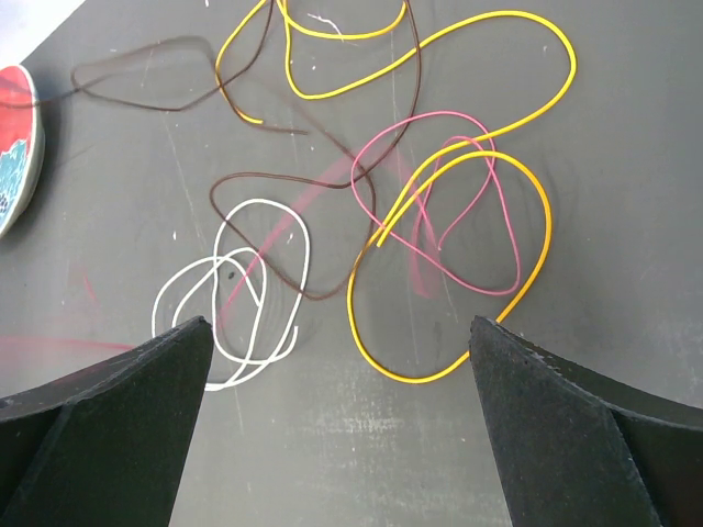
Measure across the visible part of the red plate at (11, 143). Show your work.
True size ≈ 15.6 cm
Opposite edges: (22, 66), (22, 212)
Size in pixels = 212 − 66 = 146 px
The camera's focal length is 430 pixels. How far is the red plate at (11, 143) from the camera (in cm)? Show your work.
Distance = focal length × true size / size in pixels = 430 × 15.6 / 146 = 45.9 cm
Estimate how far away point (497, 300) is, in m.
0.187
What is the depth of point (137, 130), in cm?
36.7
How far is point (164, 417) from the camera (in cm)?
10.9
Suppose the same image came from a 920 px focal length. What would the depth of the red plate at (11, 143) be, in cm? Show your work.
Distance = focal length × true size / size in pixels = 920 × 15.6 / 146 = 98.3 cm
